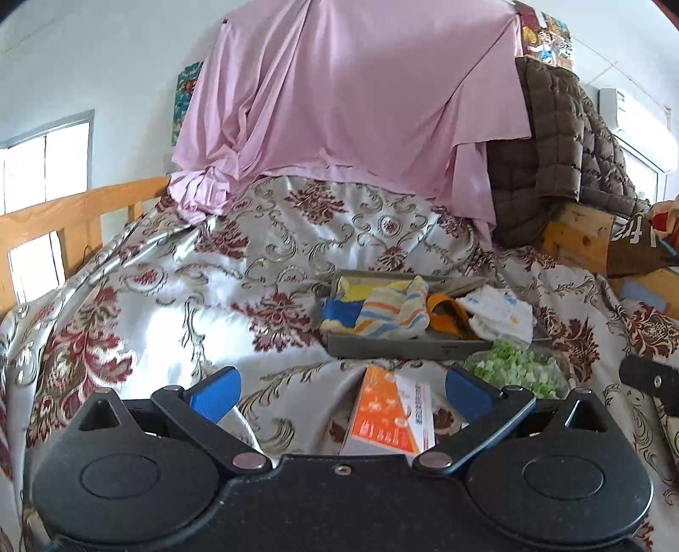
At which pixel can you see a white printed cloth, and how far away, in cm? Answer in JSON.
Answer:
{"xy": [501, 312], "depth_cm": 41.8}

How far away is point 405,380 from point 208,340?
0.749 ft

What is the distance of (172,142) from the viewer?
1.07 metres

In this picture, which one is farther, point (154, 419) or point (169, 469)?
point (154, 419)

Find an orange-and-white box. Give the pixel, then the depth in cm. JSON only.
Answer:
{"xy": [391, 418], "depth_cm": 27.1}

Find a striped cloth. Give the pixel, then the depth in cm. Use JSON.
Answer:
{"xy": [394, 312], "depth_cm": 47.7}

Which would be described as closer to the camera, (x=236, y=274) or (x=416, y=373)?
(x=416, y=373)

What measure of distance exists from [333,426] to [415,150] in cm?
104.8

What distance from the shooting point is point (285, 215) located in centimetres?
73.1

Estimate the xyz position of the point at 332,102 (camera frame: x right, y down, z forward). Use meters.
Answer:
(-0.039, -0.674, 0.977)

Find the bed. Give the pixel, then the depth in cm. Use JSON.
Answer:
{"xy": [169, 297], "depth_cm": 33.0}

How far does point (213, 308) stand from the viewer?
13.86 inches

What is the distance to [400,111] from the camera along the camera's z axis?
1024 mm

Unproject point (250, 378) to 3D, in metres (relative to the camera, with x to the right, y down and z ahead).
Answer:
(-0.104, 0.096, 0.337)

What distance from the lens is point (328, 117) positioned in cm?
98.9

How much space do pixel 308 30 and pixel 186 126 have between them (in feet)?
1.95

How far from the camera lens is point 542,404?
81mm

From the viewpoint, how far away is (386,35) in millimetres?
929

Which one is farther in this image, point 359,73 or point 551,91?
point 359,73

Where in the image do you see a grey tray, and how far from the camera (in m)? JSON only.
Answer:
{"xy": [407, 346], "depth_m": 0.419}

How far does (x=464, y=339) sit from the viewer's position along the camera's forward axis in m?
0.42

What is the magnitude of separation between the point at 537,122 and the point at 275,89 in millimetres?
882
